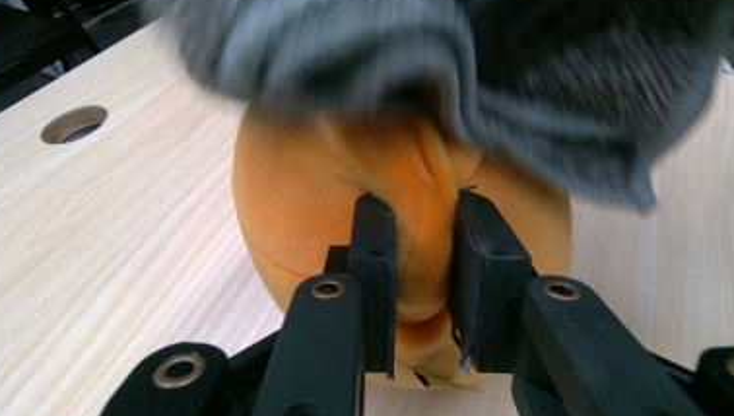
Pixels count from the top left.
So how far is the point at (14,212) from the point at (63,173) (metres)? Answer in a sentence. The 3D distance between the point at (14,212) and the point at (63,173) comes to 0.037 meters.
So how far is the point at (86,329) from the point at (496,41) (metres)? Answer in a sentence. The 3D distance between the point at (86,329) and the point at (496,41) comes to 0.227 meters.
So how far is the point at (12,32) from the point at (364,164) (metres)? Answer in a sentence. The 3D distance between the point at (12,32) and the point at (364,164) comes to 1.404 meters.
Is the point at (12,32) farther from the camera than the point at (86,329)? Yep
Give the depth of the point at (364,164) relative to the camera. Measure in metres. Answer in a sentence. The distance between the lens and the point at (364,164) is 0.089 meters.
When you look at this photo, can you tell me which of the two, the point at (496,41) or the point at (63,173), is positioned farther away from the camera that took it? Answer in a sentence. For the point at (496,41) versus the point at (63,173), the deeper object is the point at (63,173).
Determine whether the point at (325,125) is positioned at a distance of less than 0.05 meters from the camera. Nope
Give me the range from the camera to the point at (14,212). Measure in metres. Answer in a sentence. The range from the camera to the point at (14,212) is 0.279 meters.
